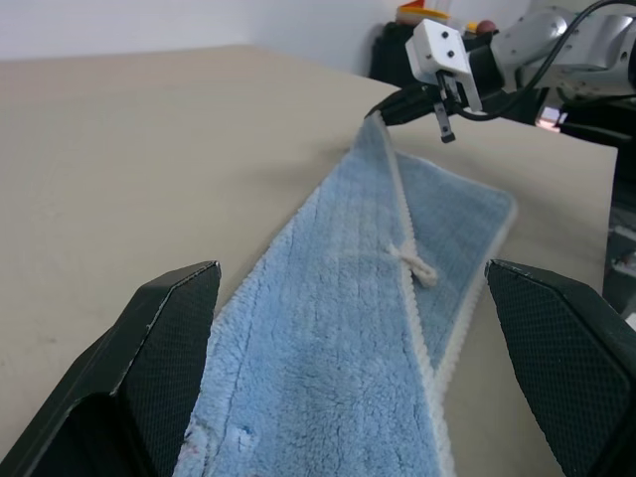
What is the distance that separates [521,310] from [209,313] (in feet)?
0.238

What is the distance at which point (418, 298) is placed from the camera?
0.770 ft

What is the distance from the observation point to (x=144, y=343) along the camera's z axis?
6.3 cm

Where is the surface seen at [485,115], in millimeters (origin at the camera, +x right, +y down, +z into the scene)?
(162, -120, 376)

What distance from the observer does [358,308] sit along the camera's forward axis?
0.705 ft

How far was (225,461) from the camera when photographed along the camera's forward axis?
5.51 inches

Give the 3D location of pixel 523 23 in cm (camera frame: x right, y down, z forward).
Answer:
(17.6, -18.6, 33.0)

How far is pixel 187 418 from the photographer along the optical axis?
7.8cm

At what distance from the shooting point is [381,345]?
0.645 ft

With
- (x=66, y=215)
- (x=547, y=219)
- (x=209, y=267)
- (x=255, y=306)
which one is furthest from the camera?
(x=547, y=219)

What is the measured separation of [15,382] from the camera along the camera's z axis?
166mm

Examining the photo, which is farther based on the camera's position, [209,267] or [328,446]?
[328,446]

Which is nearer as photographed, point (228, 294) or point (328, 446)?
point (328, 446)

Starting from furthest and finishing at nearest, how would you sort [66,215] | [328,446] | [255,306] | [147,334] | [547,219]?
1. [547,219]
2. [66,215]
3. [255,306]
4. [328,446]
5. [147,334]

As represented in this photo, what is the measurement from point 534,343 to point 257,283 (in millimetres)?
156

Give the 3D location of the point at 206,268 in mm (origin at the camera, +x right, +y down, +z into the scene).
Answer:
(-27, 7, 96)

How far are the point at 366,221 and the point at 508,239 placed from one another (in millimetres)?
121

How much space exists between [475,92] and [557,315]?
0.325m

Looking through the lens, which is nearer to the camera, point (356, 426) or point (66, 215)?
point (356, 426)

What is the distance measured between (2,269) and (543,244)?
1.240ft

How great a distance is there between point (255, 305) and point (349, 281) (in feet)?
0.197

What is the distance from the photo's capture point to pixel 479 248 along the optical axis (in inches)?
11.56

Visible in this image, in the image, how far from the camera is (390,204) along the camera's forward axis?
31.8 cm
